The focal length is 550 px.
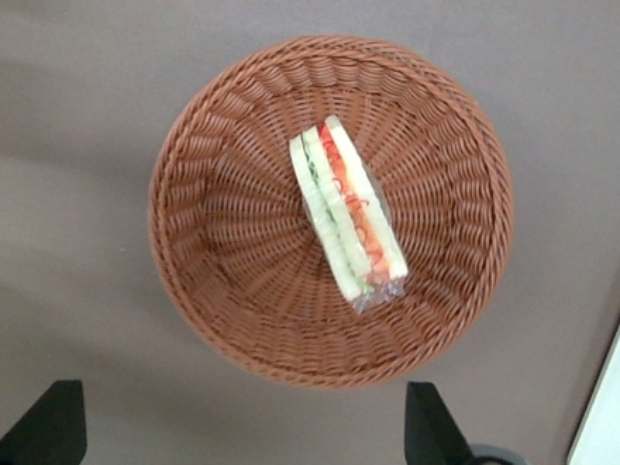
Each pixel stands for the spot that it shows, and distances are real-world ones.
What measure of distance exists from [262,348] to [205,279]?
0.08 metres

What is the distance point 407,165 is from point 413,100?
0.184 feet

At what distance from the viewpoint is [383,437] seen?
555 mm

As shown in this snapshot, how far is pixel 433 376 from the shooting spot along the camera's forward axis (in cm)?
53.7

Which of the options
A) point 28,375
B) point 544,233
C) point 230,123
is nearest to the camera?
point 230,123

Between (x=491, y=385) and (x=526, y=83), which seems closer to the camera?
(x=526, y=83)

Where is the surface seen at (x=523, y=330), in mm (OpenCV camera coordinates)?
(201, 92, 525)

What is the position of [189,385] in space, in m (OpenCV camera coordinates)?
(-0.119, 0.151, 0.540)

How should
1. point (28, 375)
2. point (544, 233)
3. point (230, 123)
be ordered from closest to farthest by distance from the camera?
point (230, 123), point (544, 233), point (28, 375)

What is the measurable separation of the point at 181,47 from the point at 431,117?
21.9 centimetres

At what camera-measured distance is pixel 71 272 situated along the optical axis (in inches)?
20.07

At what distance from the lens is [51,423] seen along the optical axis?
4.96 inches

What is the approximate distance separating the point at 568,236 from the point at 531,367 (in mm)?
132

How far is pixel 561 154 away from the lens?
0.48 metres

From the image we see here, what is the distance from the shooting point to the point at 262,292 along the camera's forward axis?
500 millimetres

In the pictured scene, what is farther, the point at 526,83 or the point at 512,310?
the point at 512,310

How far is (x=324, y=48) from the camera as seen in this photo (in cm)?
40.3

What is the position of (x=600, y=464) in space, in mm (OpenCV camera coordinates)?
(289, 230, 559)

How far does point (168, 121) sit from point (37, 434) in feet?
1.27

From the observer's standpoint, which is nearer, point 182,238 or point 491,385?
point 182,238

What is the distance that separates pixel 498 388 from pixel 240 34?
40.9cm

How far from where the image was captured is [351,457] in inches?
22.07

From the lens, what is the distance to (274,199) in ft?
1.56
